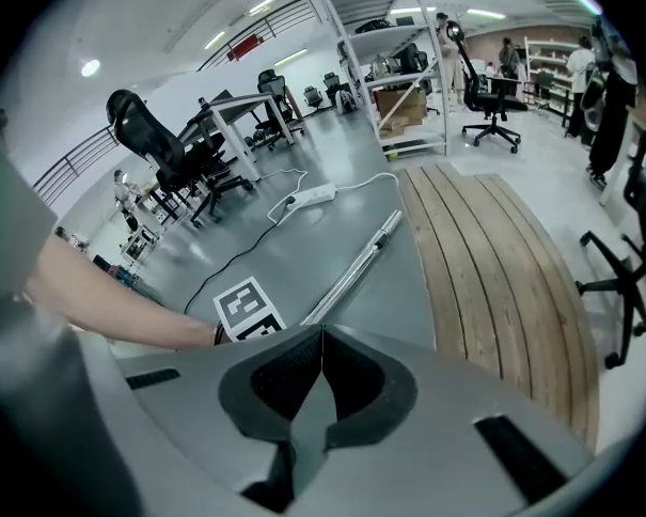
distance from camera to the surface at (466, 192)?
Along the camera's viewing axis, the surface at (466, 192) is 20.8 in out.

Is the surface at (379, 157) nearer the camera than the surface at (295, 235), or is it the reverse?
Of the surface at (379, 157) and the surface at (295, 235), the one in front from the camera's view is the surface at (295, 235).

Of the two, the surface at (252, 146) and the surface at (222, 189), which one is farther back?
Between the surface at (222, 189) and the surface at (252, 146), the one that lies farther from the camera is the surface at (252, 146).

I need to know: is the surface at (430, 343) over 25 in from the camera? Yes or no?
no

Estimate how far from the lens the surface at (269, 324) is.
The distance between the lens and the surface at (269, 324) is 7.3 in.

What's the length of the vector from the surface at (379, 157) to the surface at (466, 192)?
The Euclidean distance from the surface at (379, 157) to the surface at (466, 192) measures 17.7 in.

